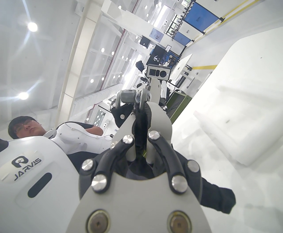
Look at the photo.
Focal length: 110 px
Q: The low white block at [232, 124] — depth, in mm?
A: ~284 mm
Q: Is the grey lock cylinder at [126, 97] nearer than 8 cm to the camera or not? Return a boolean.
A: false
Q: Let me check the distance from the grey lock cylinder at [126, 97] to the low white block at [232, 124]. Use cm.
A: ~31.6 cm
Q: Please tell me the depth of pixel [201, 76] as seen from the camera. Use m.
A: ~2.324 m
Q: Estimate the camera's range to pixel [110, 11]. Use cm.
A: ~353.4 cm
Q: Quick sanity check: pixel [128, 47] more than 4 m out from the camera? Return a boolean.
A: true
